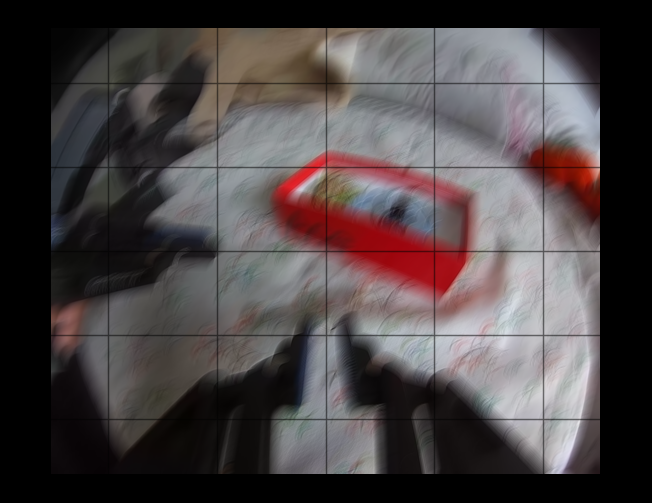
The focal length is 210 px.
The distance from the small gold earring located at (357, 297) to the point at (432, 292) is 68mm.
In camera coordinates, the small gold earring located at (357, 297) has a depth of 171mm.
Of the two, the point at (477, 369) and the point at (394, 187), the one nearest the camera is the point at (477, 369).
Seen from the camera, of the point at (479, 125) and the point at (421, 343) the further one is the point at (479, 125).
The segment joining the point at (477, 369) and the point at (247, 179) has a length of 374mm.
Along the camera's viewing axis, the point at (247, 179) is 294mm out.
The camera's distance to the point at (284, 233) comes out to 230mm.
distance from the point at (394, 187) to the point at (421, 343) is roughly 156mm
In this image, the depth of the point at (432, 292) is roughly 169mm.
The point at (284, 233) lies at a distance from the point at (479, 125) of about 658mm.
